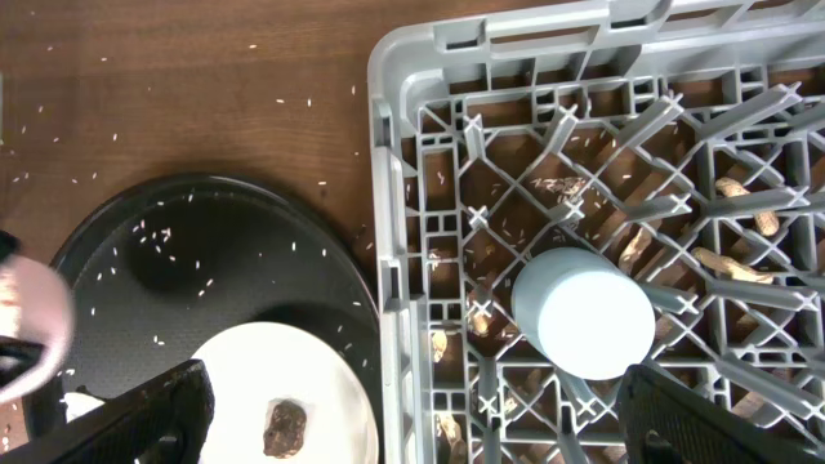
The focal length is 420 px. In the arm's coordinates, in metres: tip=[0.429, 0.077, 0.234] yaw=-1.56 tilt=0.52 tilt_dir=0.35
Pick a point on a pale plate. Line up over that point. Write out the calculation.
Pale plate: pixel (273, 365)
Going straight down, the gripper lands at: (466, 296)
Gap right in the picture ≈ -0.162 m
Gap up in the picture ≈ -0.062 m
Picture right, in the arm's axes = (cos(yaw), sin(yaw)) = (cos(-1.56), sin(-1.56)) = (0.011, -1.000)
Picture up, in the arm's axes = (-sin(yaw), cos(yaw)) = (1.000, 0.011)
Move = gap right × picture right + gap up × picture up = -0.162 × (0.011, -1.000) + (-0.062) × (1.000, 0.011) = (-0.064, 0.161) m
New position = tip + move = (0.429, 0.077) + (-0.064, 0.161) = (0.365, 0.238) m
Distance to move = √((-0.064)² + 0.161²) = 0.173 m
Lined up before the move (within 0.02 m)? 0.173 ≥ 0.02, so no
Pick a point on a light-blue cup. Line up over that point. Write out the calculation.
Light-blue cup: pixel (583, 309)
Going straight down, the gripper lands at: (466, 296)
Gap right in the picture ≈ 0.063 m
Gap up in the picture ≈ 0.004 m
Picture right, in the arm's axes = (cos(yaw), sin(yaw)) = (cos(-1.56), sin(-1.56)) = (0.011, -1.000)
Picture up, in the arm's axes = (-sin(yaw), cos(yaw)) = (1.000, 0.011)
Move = gap right × picture right + gap up × picture up = 0.063 × (0.011, -1.000) + 0.004 × (1.000, 0.011) = (0.005, -0.063) m
New position = tip + move = (0.429, 0.077) + (0.005, -0.063) = (0.434, 0.014) m
Distance to move = √(0.005² + (-0.063)²) = 0.063 m
Lined up before the move (within 0.02 m)? 0.063 ≥ 0.02, so no
